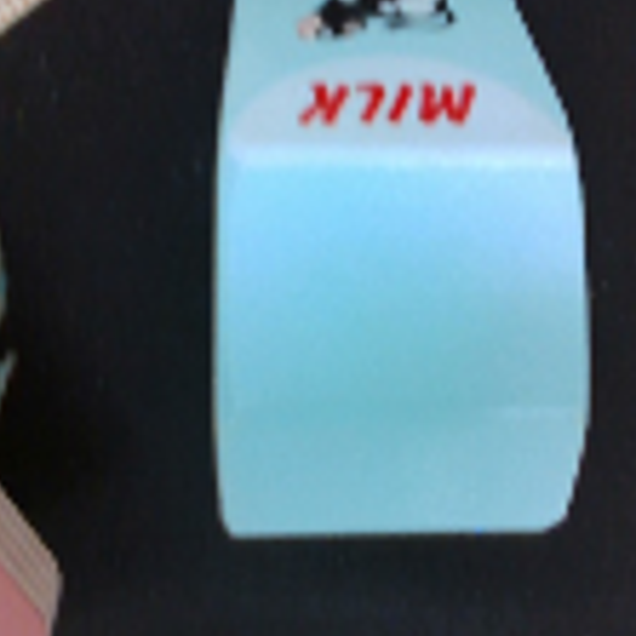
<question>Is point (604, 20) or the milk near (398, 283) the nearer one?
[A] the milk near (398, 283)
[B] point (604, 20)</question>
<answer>A</answer>
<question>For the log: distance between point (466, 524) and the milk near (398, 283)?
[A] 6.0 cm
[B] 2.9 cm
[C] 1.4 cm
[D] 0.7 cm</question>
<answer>B</answer>
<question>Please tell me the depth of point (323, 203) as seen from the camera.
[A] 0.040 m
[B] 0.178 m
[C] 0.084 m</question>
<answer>C</answer>
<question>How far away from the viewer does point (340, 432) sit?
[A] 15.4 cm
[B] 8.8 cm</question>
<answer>B</answer>
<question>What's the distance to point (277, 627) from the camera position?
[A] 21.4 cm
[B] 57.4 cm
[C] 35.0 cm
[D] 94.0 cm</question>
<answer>A</answer>
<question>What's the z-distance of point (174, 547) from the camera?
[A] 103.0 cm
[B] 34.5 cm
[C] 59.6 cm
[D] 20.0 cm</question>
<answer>D</answer>
